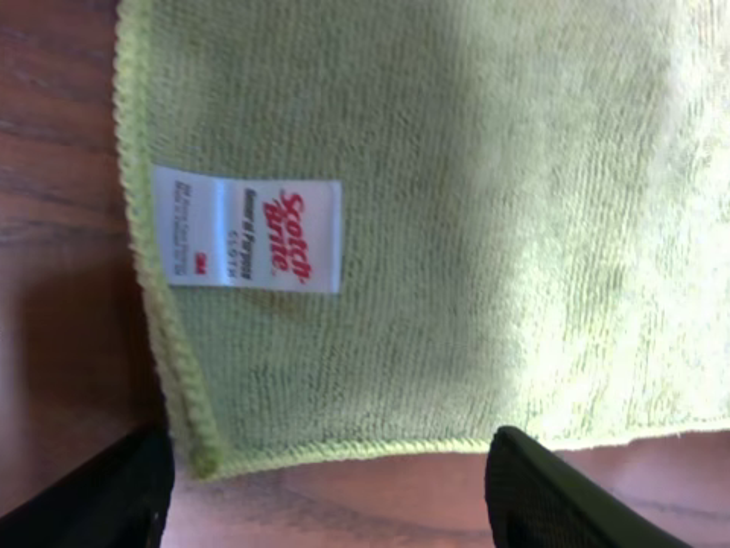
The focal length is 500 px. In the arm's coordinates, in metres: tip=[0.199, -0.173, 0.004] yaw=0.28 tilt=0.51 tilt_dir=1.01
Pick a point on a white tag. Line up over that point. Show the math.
White tag: pixel (248, 233)
Spot straight below the gripper: (296, 422)
Gap right in the image ~ -0.011 m
Gap up in the image ~ 0.041 m
Image right, in the arm's axes = (cos(yaw), sin(yaw)) = (cos(0.28), sin(0.28)) = (0.961, 0.276)
Image up, in the arm's axes = (-sin(yaw), cos(yaw)) = (-0.276, 0.961)
Move = gap right * image right + gap up * image up = -0.011 * (0.961, 0.276) + 0.041 * (-0.276, 0.961) = (-0.022, 0.036) m
Target = tip + move = (0.199, -0.173) + (-0.022, 0.036) = (0.177, -0.137) m
Length of the move = sqrt((-0.022)**2 + 0.036**2) = 0.042 m
Lined up already (within 0.02 m)? 0.042 >= 0.02, so no
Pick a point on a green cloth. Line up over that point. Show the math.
Green cloth: pixel (558, 142)
Spot straight below the gripper: (296, 422)
Gap right in the image ~ 0.068 m
Gap up in the image ~ 0.064 m
Image right, in the arm's axes = (cos(yaw), sin(yaw)) = (cos(0.28), sin(0.28)) = (0.961, 0.276)
Image up, in the arm's axes = (-sin(yaw), cos(yaw)) = (-0.276, 0.961)
Move = gap right * image right + gap up * image up = 0.068 * (0.961, 0.276) + 0.064 * (-0.276, 0.961) = (0.048, 0.080) m
Target = tip + move = (0.199, -0.173) + (0.048, 0.080) = (0.247, -0.093) m
Length of the move = sqrt(0.048**2 + 0.080**2) = 0.093 m
Lined up already (within 0.02 m)? 0.093 >= 0.02, so no
